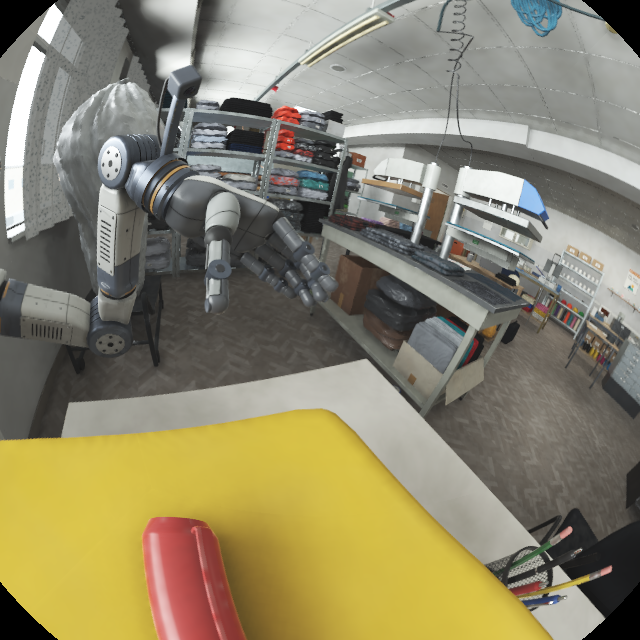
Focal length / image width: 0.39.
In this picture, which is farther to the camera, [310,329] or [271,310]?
[271,310]

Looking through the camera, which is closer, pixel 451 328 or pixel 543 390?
pixel 451 328

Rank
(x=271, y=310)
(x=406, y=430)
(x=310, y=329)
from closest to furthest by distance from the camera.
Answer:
(x=406, y=430) < (x=310, y=329) < (x=271, y=310)

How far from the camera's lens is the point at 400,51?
1.331 metres

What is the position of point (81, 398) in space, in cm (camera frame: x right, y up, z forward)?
(-133.5, -43.9, 88.8)

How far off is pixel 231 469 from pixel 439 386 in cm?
124.7

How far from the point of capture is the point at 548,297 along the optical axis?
186.66 inches

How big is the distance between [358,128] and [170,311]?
528.6 cm

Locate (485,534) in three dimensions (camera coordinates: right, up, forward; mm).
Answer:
(236, -306, 203)

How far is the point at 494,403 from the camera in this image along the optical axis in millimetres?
1581

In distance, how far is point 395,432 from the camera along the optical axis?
1.215 feet

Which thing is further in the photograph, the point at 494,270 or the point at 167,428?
the point at 494,270

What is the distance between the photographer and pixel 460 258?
8.955 feet

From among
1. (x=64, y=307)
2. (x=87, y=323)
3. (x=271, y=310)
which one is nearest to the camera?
(x=64, y=307)

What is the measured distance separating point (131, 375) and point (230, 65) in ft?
12.789

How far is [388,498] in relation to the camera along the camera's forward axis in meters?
0.063

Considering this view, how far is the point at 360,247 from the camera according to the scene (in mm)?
1514

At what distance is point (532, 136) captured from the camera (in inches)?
66.07

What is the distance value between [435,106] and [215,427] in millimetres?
4196

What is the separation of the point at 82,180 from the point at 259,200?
137.7 centimetres

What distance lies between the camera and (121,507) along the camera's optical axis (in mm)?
38

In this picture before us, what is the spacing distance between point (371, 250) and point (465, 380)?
3.128 ft

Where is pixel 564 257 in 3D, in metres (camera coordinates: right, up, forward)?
(6.446, 1.648, 4.156)
